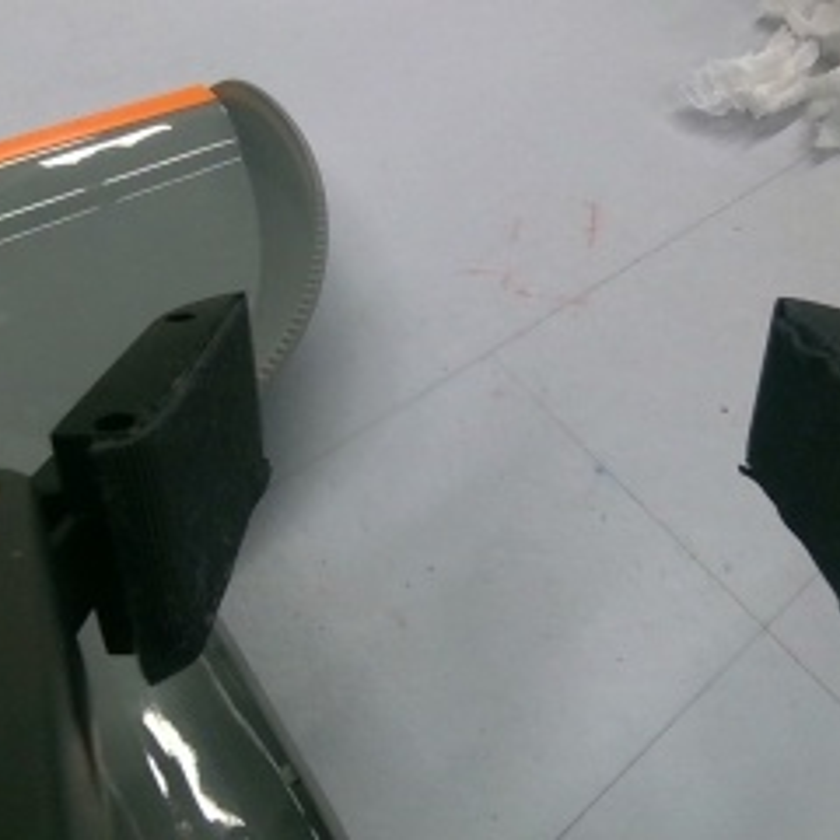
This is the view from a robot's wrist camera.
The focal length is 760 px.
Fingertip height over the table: 70 mm
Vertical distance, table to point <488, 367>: 0 mm
